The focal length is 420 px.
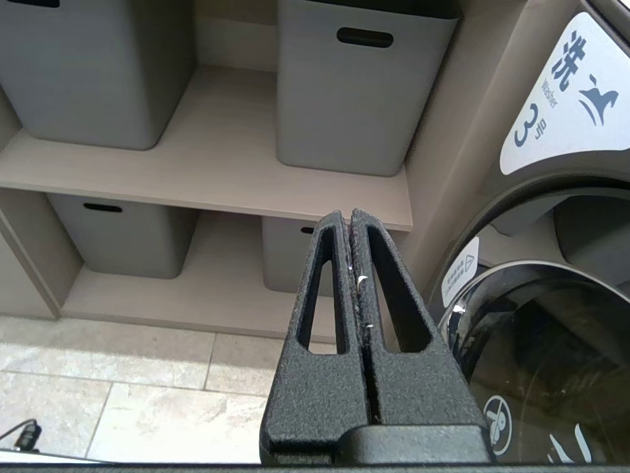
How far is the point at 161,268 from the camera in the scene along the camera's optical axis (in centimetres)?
102.2

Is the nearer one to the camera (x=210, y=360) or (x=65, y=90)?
(x=65, y=90)

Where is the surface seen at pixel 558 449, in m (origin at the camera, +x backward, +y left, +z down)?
(-0.324, -0.187, 0.164)

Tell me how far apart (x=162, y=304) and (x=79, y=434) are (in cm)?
31.2

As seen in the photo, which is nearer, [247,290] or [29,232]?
[29,232]

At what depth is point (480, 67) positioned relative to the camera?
0.51 metres

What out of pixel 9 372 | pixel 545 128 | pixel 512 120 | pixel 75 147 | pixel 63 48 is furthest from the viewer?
pixel 9 372

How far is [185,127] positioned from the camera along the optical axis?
823 mm

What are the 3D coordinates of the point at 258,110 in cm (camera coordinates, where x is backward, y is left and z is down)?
(-88.8, 11.8, -26.3)

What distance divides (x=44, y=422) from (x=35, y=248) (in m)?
0.35

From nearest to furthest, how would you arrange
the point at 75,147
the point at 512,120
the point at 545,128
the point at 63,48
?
the point at 545,128 < the point at 512,120 < the point at 63,48 < the point at 75,147

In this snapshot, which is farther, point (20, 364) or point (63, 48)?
point (20, 364)

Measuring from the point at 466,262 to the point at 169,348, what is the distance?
2.487 feet

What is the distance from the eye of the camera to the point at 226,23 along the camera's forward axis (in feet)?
2.95

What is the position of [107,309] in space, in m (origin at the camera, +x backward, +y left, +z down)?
(-0.991, 0.487, 0.170)

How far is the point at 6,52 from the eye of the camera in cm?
61.6

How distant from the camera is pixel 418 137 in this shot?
72.7cm

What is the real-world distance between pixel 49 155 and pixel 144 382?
510mm

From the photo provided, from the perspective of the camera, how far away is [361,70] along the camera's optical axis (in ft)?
2.04

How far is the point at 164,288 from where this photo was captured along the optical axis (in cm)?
104.6

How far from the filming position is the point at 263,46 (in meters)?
0.93

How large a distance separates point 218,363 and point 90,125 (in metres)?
0.57

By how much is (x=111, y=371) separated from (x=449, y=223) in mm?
786
